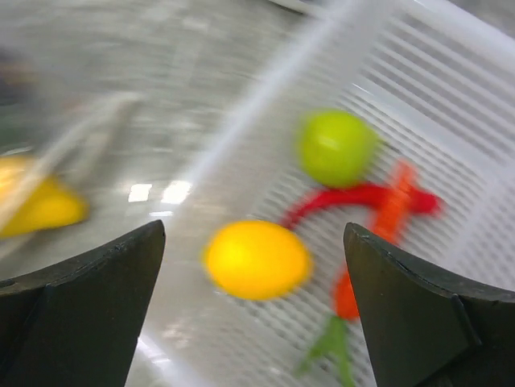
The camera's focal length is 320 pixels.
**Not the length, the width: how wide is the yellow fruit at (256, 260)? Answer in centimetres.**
I'd estimate 7.5 cm.

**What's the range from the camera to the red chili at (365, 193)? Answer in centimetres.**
It's 30.9 cm away.

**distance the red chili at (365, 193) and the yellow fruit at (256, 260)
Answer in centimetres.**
It's about 13.1 cm.

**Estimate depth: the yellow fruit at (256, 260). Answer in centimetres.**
Roughly 25.1 cm.

